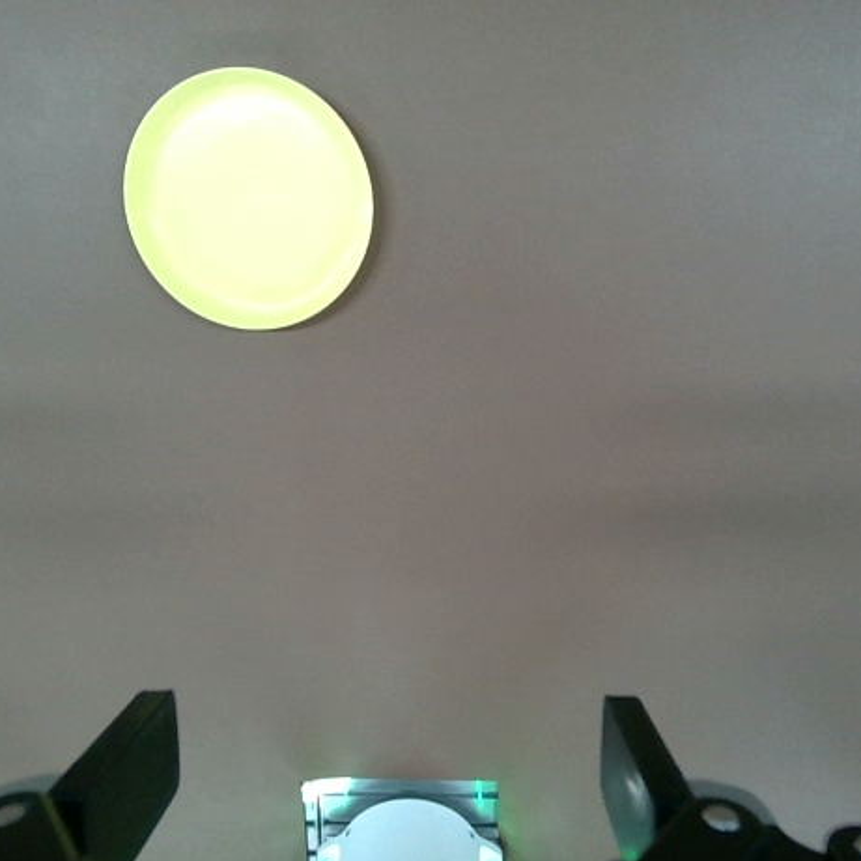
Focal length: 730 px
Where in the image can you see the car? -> can't see any car
Give the pixel coordinates of a yellow plate. -> (247, 198)
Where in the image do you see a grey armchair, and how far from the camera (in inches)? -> can't see any grey armchair
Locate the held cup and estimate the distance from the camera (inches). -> not in this picture
